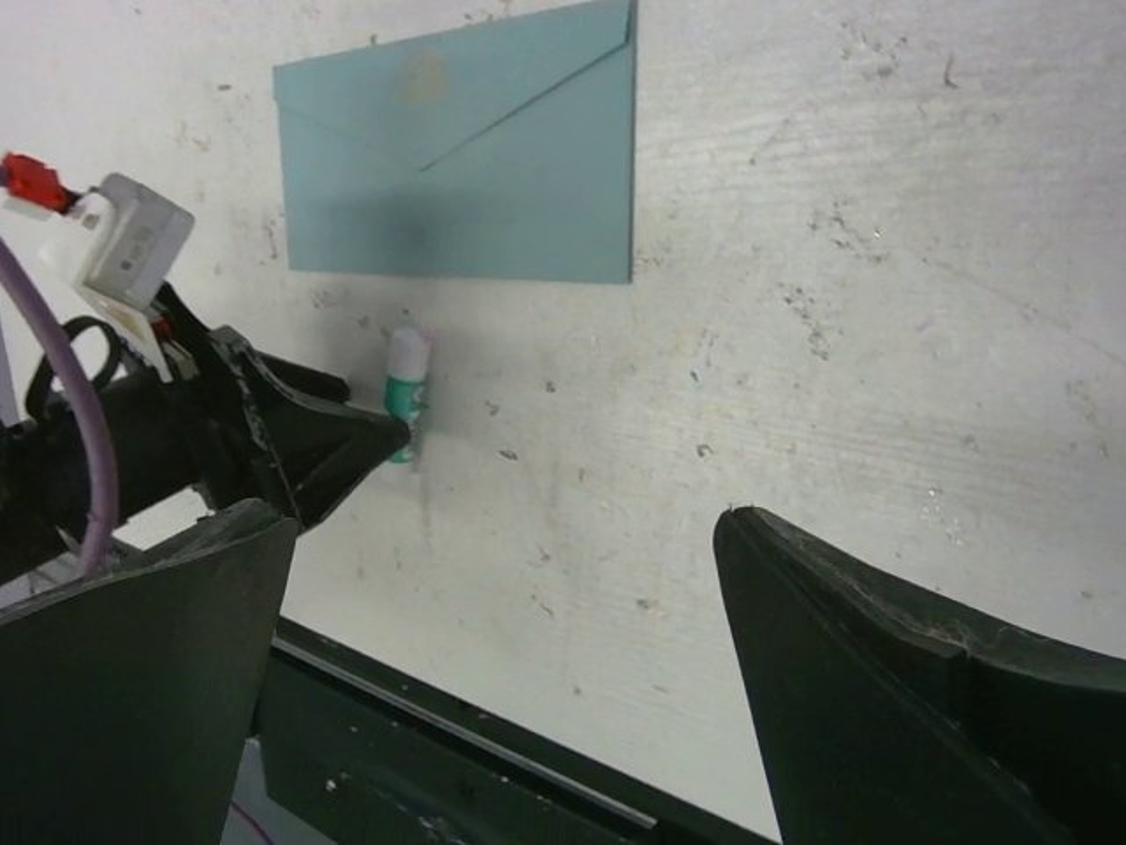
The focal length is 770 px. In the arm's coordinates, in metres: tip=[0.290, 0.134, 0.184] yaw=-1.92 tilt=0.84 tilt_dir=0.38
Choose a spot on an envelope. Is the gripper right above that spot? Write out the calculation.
Envelope: pixel (456, 132)
Where the gripper would land: (787, 362)
Error right in the image ≈ -0.160 m
Error up in the image ≈ 0.090 m
Image right, in the arm's axes = (cos(yaw), sin(yaw)) = (cos(-1.92), sin(-1.92)) = (-0.342, -0.940)
Image up, in the arm's axes = (-sin(yaw), cos(yaw)) = (0.940, -0.342)
Move = error right × image right + error up × image up = -0.160 × (-0.342, -0.940) + 0.090 × (0.940, -0.342) = (0.139, 0.120) m
Goal = tip + move = (0.290, 0.134) + (0.139, 0.120) = (0.429, 0.254) m
Length of the move = √(0.139² + 0.120²) = 0.184 m
Lined up (within 0.02 m)? 0.184 ≥ 0.02, so no
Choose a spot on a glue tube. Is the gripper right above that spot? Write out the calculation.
Glue tube: pixel (409, 338)
Where the gripper would land: (787, 362)
Error right in the image ≈ -0.190 m
Error up in the image ≈ -0.010 m (as if seen from straight overhead; perspective puts the point's pixel above the landing spot)
Image right, in the arm's axes = (cos(yaw), sin(yaw)) = (cos(-1.92), sin(-1.92)) = (-0.342, -0.940)
Image up, in the arm's axes = (-sin(yaw), cos(yaw)) = (0.940, -0.342)
Move = error right × image right + error up × image up = -0.190 × (-0.342, -0.940) + (-0.010) × (0.940, -0.342) = (0.056, 0.182) m
Goal = tip + move = (0.290, 0.134) + (0.056, 0.182) = (0.346, 0.316) m
Length of the move = √(0.056² + 0.182²) = 0.190 m
Lined up (within 0.02 m)? 0.190 ≥ 0.02, so no
